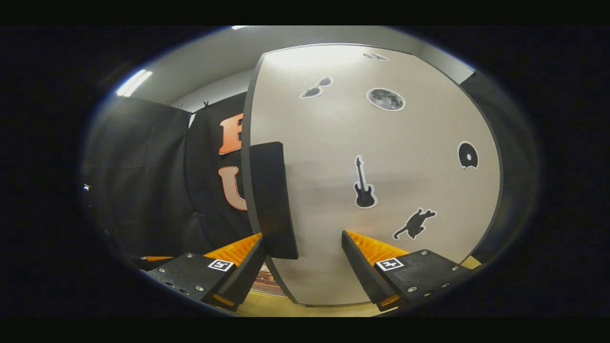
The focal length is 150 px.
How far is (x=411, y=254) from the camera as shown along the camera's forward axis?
0.07m

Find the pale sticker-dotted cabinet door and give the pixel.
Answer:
(381, 190)

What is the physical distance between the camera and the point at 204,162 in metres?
0.56

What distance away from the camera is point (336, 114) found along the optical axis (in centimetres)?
14.5

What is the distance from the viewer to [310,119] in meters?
0.15

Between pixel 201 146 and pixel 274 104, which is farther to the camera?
pixel 201 146

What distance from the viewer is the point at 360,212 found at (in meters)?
0.14

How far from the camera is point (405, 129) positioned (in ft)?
0.42

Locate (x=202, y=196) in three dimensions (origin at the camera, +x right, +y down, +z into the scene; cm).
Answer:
(-53.3, 7.9, 59.3)

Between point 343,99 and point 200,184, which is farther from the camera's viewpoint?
point 200,184

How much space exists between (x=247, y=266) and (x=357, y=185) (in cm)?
13.3

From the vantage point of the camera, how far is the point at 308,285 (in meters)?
0.16

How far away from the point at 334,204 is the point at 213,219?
739mm

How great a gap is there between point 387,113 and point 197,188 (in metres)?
0.81

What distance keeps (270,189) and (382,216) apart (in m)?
0.12

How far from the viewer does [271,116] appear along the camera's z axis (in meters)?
0.16

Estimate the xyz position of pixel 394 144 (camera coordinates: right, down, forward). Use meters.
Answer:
(0.101, -0.050, 0.134)
